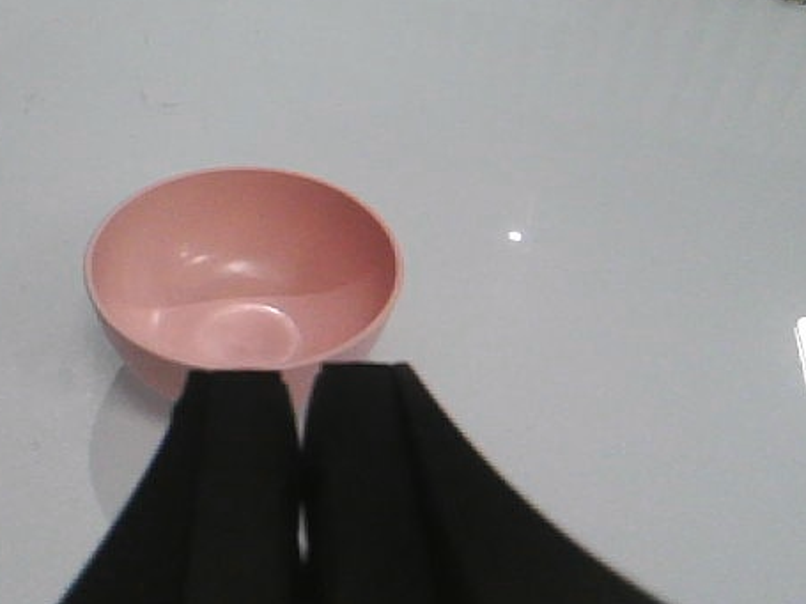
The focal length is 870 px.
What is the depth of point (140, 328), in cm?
38.8
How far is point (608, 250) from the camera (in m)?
0.476
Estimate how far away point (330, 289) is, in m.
0.405
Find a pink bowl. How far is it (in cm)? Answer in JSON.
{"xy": [227, 268], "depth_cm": 42.2}
